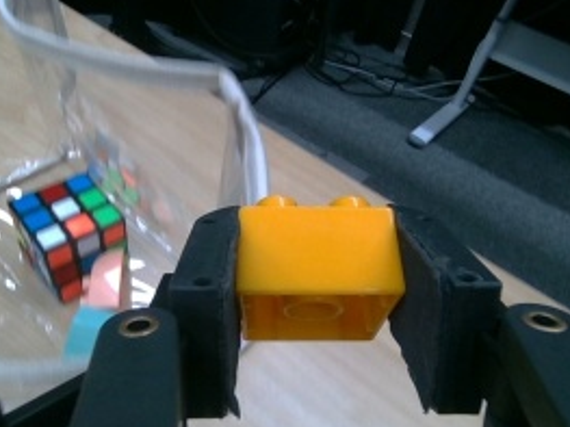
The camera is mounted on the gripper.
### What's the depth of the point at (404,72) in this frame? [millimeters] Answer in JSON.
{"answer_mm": 2077}

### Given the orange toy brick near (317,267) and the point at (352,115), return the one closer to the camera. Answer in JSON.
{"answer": "orange toy brick near (317,267)"}

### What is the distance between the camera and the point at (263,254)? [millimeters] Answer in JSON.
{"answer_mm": 92}

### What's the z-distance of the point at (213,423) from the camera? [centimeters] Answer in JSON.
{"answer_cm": 29.0}

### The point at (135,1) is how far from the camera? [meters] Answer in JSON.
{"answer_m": 1.587}

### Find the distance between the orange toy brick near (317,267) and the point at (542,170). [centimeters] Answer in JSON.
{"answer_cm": 192.7}

